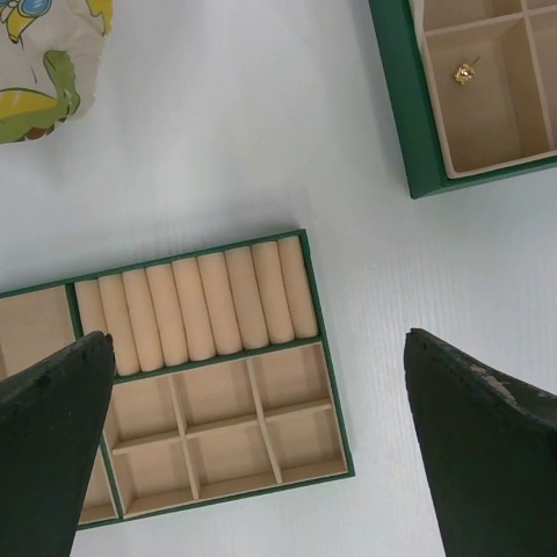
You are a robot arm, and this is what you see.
For alignment with the tan-lined divider tray @ (320, 349), the direction of travel is right.
Along the tool axis, the tan-lined divider tray @ (320, 349) sits beyond the tool tip by 8 cm.
